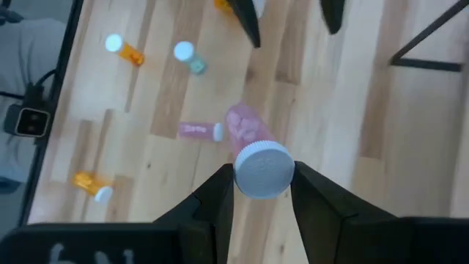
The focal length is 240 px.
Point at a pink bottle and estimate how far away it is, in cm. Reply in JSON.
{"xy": [198, 130], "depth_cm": 36.3}
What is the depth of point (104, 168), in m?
0.386
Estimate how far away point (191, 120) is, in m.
0.368
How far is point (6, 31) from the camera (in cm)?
72.6
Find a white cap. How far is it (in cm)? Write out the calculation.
Location: (264, 163)
Edges: (235, 170), (293, 170)
Apparent size = 293 - 235 = 58 px
Actual size ≈ 2.4 cm
Distance from the camera = focal length · actual size / apparent size = 240 · 2.4 / 58 = 9.9 cm
